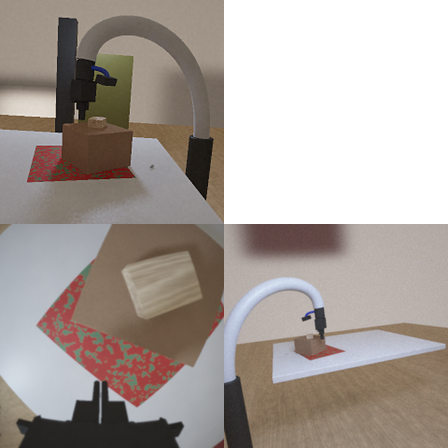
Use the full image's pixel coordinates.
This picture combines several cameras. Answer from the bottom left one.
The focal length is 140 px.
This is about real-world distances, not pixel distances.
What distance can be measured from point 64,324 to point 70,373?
8.4 cm

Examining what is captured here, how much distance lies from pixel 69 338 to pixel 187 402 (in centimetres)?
28.7

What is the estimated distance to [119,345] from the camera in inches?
8.51

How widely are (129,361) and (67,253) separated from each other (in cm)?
19.2

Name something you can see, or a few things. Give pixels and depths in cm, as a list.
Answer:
- block [162, 283]: 8.7 cm
- box [114, 298]: 10.7 cm

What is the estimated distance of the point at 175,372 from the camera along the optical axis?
0.240m

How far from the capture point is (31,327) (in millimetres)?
196

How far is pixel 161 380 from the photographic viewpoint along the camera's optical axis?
24.1 cm

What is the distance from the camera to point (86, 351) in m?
0.213

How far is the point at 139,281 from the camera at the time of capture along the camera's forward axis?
85 mm

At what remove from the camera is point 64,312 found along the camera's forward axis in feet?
0.642

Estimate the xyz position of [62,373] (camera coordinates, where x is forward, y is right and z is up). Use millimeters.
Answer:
(220, -82, -64)

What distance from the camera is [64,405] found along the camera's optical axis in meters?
0.237

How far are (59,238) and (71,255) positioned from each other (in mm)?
37

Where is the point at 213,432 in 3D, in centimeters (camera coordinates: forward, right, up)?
(33.9, 38.5, -35.2)
